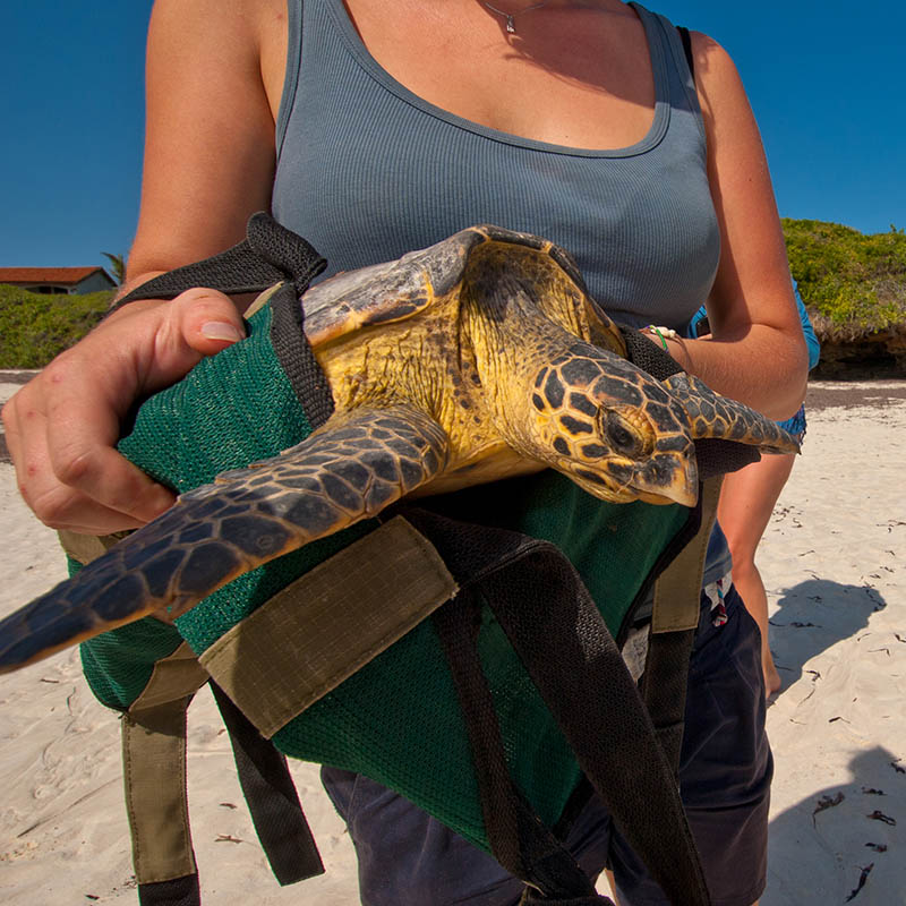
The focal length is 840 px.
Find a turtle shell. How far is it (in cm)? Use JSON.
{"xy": [421, 283], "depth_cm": 57.4}
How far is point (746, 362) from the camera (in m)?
0.678
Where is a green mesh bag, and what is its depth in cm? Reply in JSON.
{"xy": [417, 664], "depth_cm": 47.6}
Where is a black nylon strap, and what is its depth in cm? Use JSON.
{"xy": [494, 770], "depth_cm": 48.6}
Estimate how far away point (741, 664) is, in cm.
67.5
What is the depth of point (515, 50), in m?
0.661
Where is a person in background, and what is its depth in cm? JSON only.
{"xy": [759, 506], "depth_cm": 147.5}
